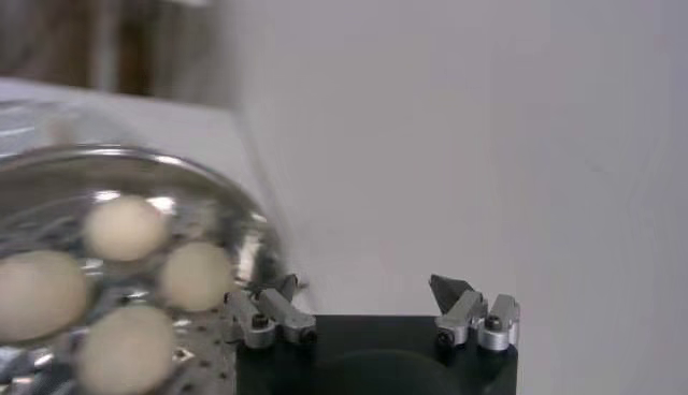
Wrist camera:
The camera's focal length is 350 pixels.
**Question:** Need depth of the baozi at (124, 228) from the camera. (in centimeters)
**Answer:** Around 35.9cm

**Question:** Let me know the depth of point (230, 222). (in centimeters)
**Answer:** Around 40.3cm

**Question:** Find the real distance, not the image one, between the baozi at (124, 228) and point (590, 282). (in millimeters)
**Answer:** Around 435mm

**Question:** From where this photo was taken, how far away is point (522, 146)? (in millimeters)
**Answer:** Around 326mm

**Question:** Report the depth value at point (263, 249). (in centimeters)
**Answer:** Around 38.0cm

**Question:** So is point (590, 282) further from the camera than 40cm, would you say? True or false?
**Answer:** False

